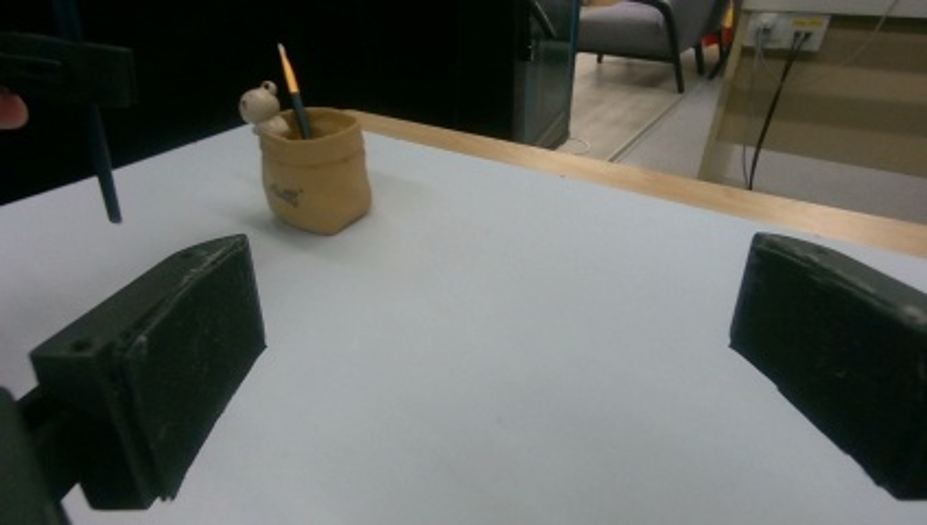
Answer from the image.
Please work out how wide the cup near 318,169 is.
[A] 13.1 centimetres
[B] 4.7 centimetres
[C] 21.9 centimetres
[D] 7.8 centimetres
[D]
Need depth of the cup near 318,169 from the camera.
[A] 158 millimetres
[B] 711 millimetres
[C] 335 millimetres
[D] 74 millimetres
[C]
